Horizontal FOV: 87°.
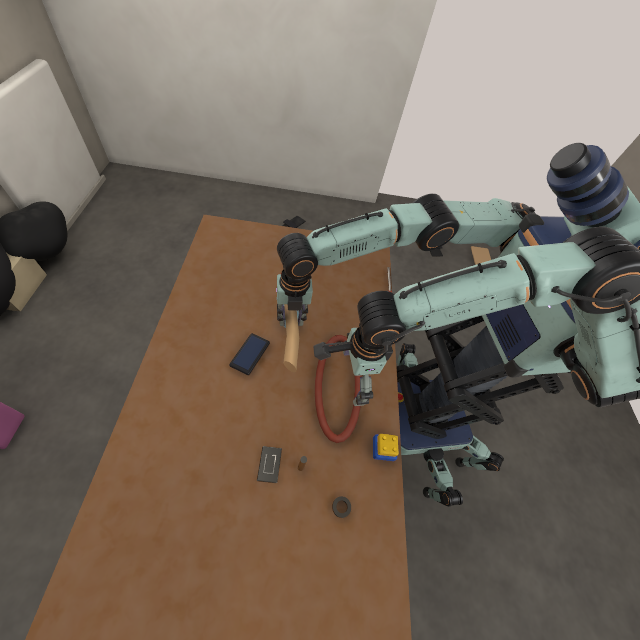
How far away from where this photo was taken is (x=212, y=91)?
2.229 m

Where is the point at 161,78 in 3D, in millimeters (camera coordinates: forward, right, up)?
(2189, -1029, 1568)

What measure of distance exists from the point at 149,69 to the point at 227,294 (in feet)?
6.472

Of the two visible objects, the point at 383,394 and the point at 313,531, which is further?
the point at 383,394

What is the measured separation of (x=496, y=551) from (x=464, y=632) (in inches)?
13.61

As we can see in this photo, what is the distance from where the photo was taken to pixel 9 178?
5.894ft

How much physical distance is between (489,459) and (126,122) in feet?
10.240

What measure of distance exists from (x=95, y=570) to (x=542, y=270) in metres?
1.006

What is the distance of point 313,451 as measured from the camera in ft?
2.945

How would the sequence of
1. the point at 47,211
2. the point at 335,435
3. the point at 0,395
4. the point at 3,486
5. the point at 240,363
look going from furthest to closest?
the point at 47,211 > the point at 0,395 > the point at 3,486 > the point at 240,363 > the point at 335,435

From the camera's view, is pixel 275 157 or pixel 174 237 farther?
pixel 275 157

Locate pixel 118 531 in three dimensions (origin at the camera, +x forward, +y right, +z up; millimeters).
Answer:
(752, -450, -472)

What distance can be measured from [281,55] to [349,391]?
6.916 ft

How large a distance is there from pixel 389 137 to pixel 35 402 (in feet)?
8.630

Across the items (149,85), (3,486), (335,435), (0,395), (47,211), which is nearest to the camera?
(335,435)

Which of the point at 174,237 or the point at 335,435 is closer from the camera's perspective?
the point at 335,435

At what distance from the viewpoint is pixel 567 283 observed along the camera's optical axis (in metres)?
0.462

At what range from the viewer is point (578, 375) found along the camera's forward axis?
68.2cm

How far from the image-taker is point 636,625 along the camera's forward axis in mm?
1432

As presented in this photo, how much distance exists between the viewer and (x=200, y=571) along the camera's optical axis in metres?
0.731

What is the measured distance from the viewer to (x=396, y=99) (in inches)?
85.97

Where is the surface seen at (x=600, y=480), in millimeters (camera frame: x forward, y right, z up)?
(1759, 1463, -837)

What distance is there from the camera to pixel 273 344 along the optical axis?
1.062m
